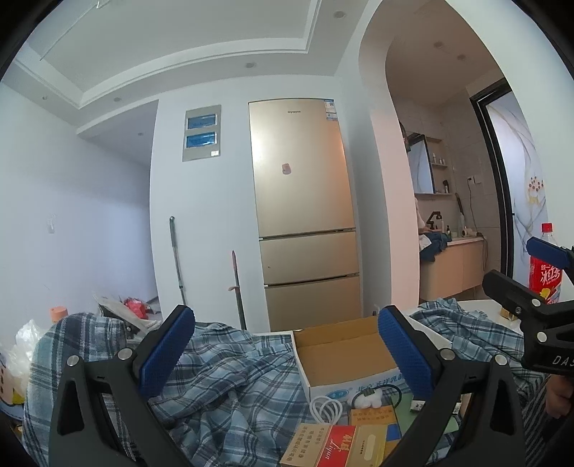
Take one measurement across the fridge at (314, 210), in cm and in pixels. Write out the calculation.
Real span ≈ 50.9 cm
Edge pixels: (257, 217), (352, 207)
Apparent span = √((352 − 257)² + (217 − 207)²) = 96 px
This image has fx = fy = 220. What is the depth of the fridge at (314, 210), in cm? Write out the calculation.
Distance = focal length × real span ÷ apparent span = 220 × 50.9 ÷ 96 = 116.6 cm
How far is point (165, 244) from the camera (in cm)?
157.3
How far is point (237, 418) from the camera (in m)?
0.192
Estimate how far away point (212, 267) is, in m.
1.606
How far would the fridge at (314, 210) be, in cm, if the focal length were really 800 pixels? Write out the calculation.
Distance = focal length × real span ÷ apparent span = 800 × 50.9 ÷ 96 = 424.2 cm
